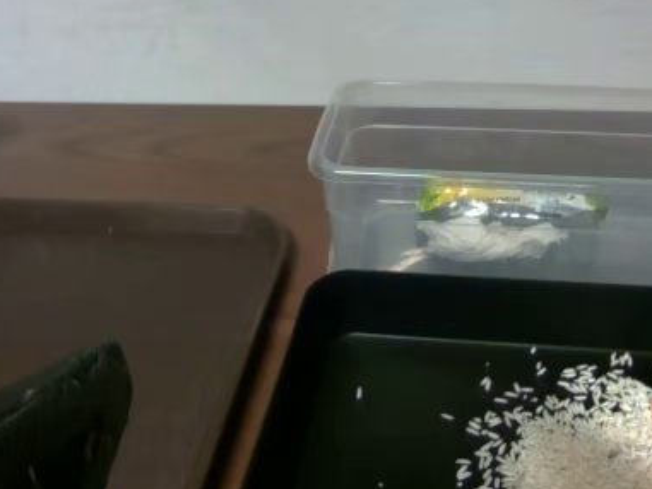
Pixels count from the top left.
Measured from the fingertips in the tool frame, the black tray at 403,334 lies 0.3 centimetres right, 14.3 centimetres down and 18.9 centimetres forward.
